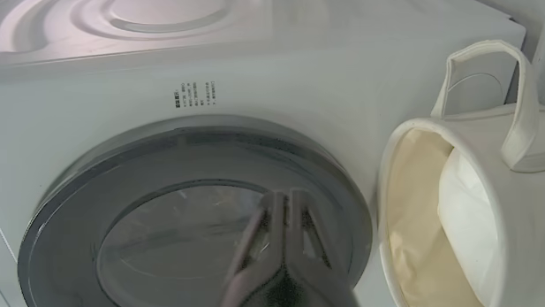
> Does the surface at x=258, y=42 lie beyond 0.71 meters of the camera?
No.
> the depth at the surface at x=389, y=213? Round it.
Roughly 0.64 meters.
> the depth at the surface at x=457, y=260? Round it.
Roughly 0.62 meters.
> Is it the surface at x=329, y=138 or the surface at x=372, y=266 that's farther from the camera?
The surface at x=372, y=266.
